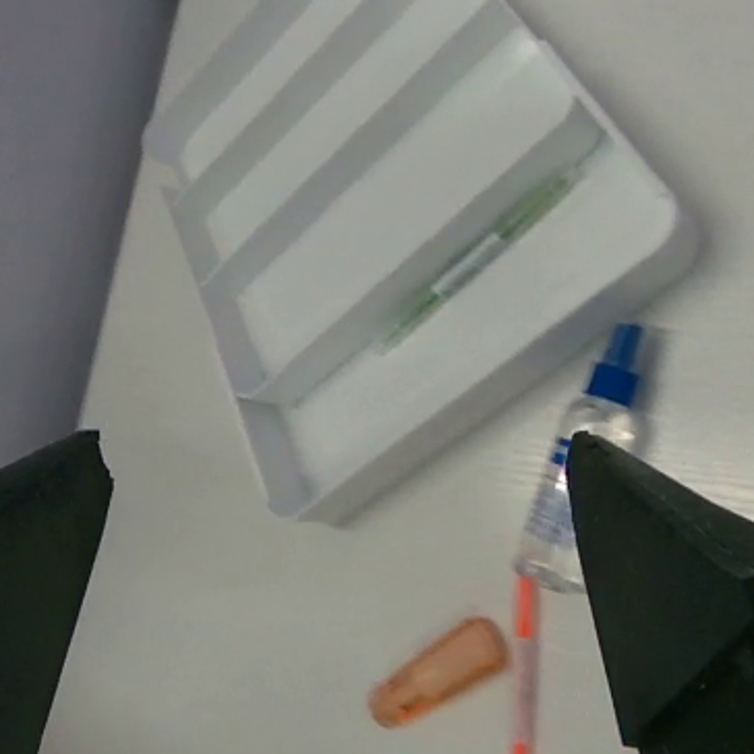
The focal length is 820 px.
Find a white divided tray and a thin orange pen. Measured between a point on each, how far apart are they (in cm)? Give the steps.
White divided tray: pixel (382, 108), depth ≈ 49.1 cm
Thin orange pen: pixel (525, 603), depth ≈ 39.5 cm
Difference in the image plane ≈ 27.8 cm
Depth difference = 49.1 - 39.5 = 9.6 cm
Straight-line distance = √(difference in the image plane² + depth difference²) = √(27.8² + 9.6²) = 29.4 cm
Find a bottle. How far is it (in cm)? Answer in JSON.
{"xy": [603, 413], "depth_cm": 37.1}
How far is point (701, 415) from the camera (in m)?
0.368
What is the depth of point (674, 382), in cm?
37.9
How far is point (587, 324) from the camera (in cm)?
38.7
